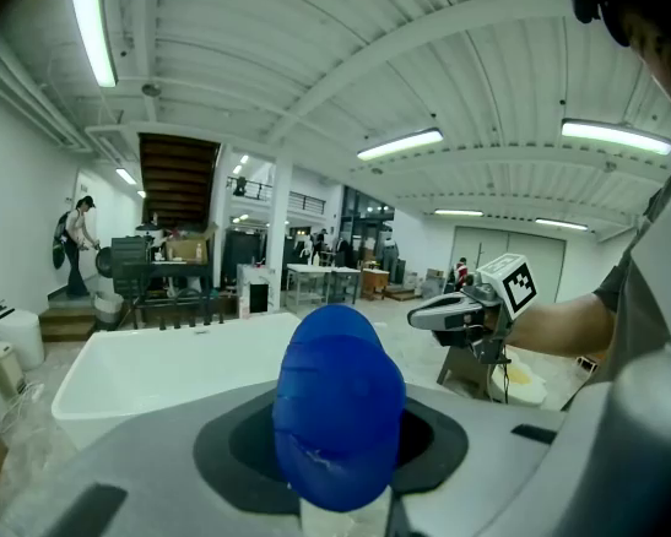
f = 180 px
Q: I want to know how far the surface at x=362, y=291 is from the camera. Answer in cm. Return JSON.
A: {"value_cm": 480.4}
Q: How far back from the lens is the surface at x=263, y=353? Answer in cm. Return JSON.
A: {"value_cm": 97.2}
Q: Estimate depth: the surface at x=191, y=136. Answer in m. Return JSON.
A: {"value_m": 1.969}
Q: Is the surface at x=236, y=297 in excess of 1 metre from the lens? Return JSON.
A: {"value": true}
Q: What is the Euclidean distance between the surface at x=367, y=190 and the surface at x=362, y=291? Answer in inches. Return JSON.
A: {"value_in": 98.5}
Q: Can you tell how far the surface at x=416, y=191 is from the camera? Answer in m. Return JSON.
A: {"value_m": 4.311}
